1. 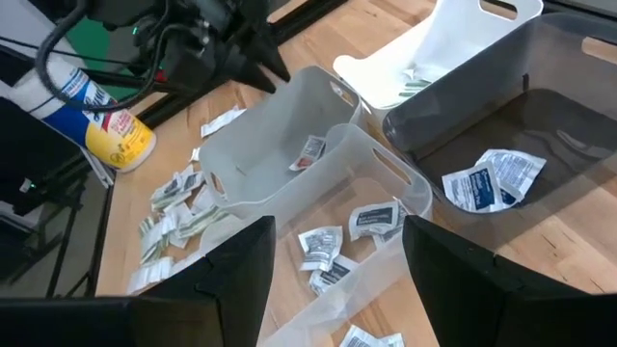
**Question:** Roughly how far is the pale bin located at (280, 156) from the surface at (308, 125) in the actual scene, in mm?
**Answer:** Around 59 mm.

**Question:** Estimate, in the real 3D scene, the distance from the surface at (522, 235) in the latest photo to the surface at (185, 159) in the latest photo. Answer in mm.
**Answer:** Approximately 515 mm.

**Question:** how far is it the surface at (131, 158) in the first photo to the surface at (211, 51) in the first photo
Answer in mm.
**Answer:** About 411 mm apart.

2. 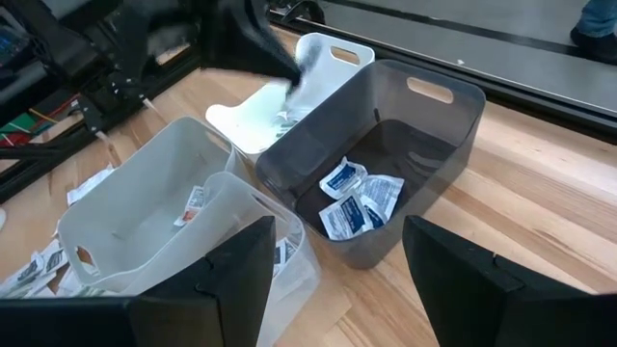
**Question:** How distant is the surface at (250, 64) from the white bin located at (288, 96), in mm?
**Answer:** Around 210 mm, point to point.

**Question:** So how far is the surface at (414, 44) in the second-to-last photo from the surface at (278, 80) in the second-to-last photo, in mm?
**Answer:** Approximately 187 mm.

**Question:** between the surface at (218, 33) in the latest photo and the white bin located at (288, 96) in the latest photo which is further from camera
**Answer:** Probably the white bin located at (288, 96) in the latest photo.

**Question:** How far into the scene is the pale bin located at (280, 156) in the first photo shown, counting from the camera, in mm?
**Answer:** The depth is 455 mm.

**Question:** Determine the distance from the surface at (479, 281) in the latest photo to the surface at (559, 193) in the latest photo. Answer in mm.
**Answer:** Roughly 289 mm in a straight line.

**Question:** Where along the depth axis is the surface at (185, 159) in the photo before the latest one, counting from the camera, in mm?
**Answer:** About 566 mm from the camera.

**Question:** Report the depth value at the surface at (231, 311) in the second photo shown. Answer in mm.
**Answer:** It's about 64 mm away.

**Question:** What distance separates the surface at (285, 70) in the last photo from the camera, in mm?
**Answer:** It's about 256 mm away.

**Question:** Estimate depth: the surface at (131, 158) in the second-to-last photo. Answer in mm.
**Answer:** It's about 613 mm away.

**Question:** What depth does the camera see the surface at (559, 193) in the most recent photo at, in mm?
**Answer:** It's 283 mm away.

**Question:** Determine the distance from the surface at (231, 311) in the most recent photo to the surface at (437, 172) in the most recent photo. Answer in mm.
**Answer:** Somewhere around 248 mm.

